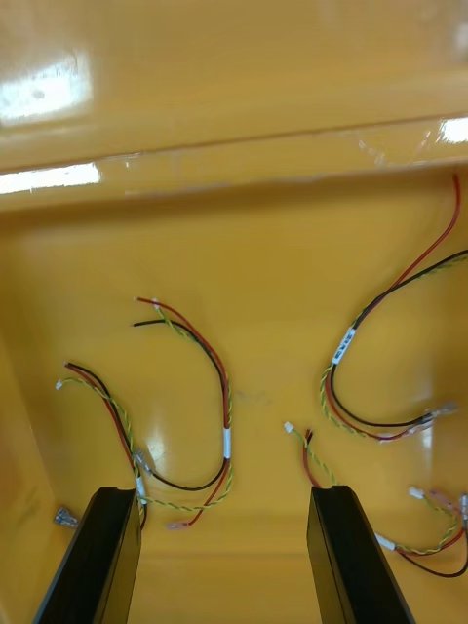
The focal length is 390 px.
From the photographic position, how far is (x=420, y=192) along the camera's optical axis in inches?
7.89

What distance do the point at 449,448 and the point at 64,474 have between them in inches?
10.65

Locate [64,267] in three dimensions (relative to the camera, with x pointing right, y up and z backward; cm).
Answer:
(-9.7, 2.7, -23.3)

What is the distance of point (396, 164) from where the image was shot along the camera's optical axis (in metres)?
0.140

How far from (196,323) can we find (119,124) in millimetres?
119

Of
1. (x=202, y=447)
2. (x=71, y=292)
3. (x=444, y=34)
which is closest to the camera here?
(x=444, y=34)

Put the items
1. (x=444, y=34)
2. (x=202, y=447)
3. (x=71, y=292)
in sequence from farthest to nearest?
(x=202, y=447)
(x=71, y=292)
(x=444, y=34)

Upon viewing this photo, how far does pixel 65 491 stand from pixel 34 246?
0.187 m

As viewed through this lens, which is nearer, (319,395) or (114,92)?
(114,92)

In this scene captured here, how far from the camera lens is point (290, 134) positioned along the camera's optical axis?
0.140 meters

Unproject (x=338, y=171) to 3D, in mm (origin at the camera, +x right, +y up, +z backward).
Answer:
(42, 52, -142)

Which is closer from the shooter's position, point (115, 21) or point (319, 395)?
point (115, 21)

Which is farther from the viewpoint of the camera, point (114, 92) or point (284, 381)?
point (284, 381)

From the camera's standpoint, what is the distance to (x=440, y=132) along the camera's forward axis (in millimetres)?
135

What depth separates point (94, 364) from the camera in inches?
9.94

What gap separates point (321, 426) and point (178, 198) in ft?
0.553

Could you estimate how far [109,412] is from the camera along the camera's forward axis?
0.264 meters

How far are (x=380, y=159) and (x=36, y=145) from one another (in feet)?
0.433

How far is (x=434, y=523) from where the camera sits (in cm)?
26.7

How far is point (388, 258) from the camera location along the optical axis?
213 millimetres

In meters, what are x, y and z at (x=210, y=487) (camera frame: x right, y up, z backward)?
(-0.011, -0.126, -0.276)

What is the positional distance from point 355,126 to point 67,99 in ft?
0.504

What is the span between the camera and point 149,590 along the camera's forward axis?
287mm
